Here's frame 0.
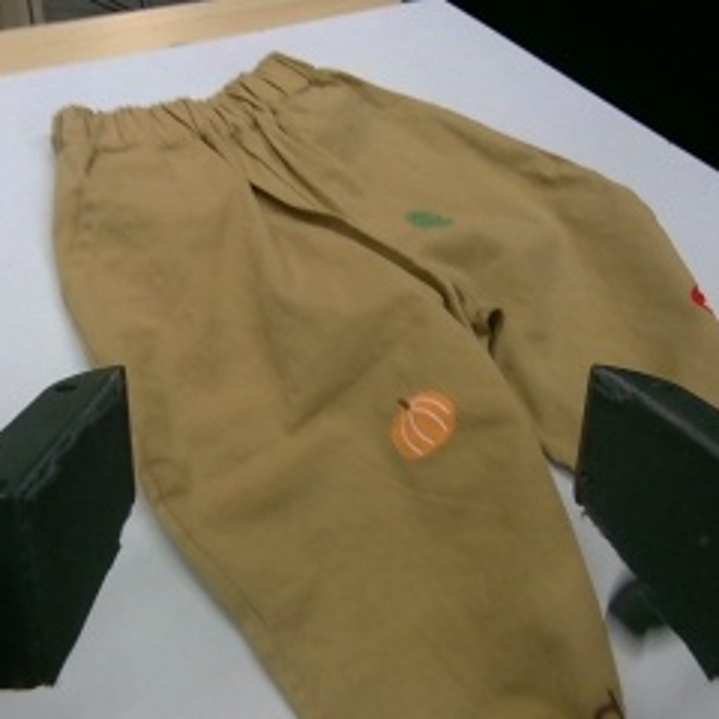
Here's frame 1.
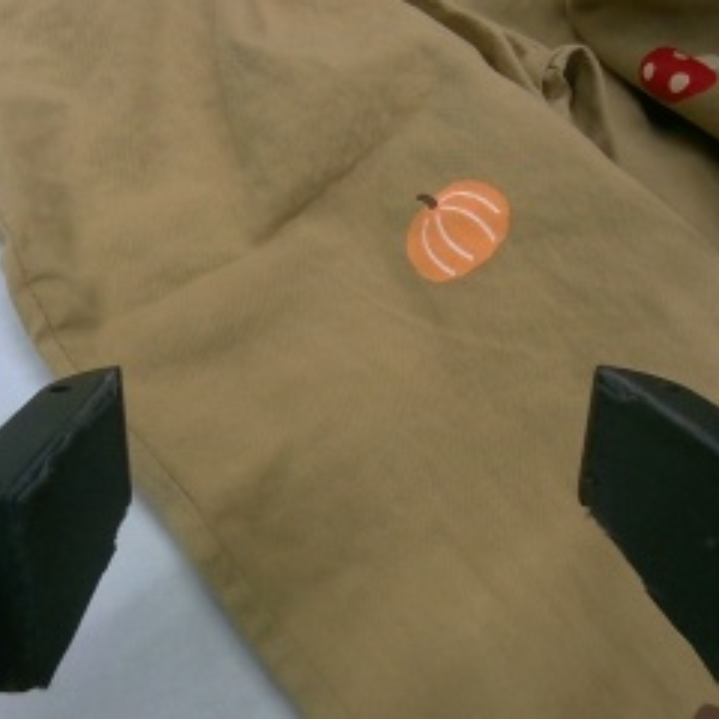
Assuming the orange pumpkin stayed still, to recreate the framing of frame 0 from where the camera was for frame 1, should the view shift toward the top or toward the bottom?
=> toward the top
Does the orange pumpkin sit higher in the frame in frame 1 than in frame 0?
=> yes
